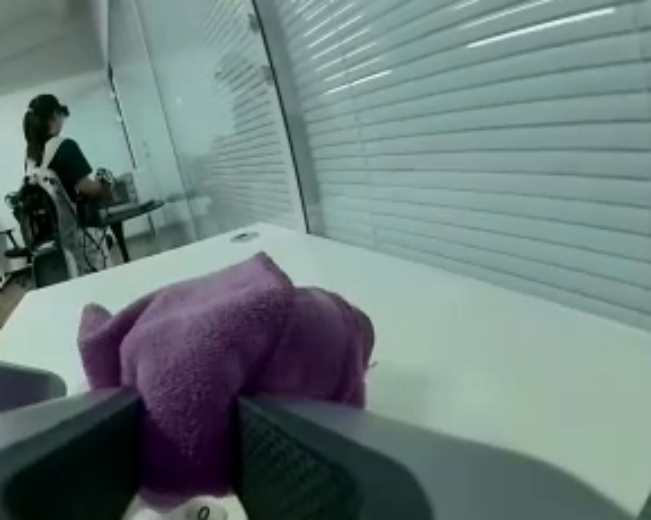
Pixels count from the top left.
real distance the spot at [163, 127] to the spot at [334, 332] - 176.2 centimeters
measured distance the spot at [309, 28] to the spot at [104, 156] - 424.3 centimeters
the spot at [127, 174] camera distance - 197.9 centimeters
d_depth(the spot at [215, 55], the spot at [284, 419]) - 69.0 centimeters
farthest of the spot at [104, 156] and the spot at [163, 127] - the spot at [104, 156]
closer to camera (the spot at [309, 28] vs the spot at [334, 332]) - the spot at [334, 332]
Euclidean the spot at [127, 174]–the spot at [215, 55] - 160.1 centimeters
